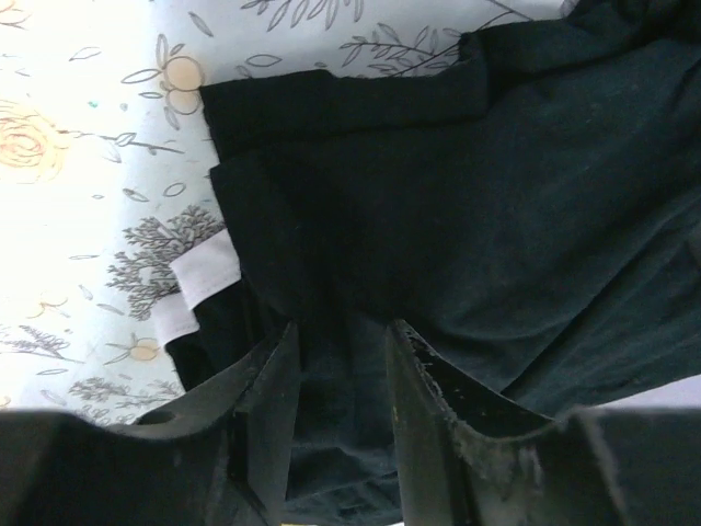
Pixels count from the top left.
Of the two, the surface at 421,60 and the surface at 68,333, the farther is the surface at 68,333.
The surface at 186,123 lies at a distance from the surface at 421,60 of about 72 mm.
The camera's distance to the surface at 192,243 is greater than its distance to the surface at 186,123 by 29 mm.
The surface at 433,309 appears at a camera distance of 150 mm.
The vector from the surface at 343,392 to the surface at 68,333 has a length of 112 mm.
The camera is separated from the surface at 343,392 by 156 mm.
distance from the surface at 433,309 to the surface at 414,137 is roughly 53 mm
